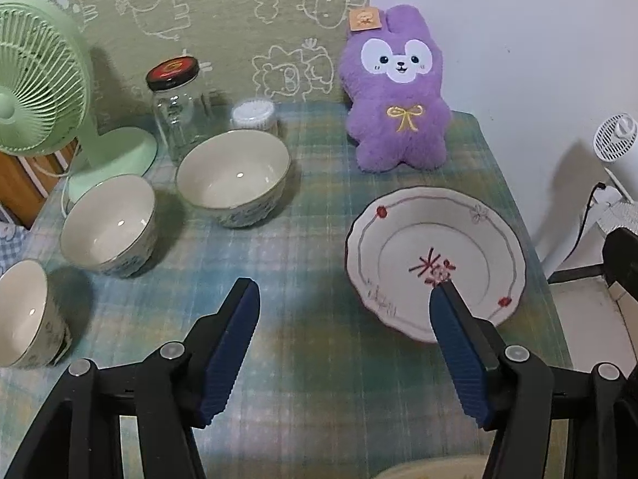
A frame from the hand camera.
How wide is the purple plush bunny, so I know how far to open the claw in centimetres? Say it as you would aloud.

Twelve centimetres

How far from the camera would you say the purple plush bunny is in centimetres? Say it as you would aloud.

Thirty-nine centimetres

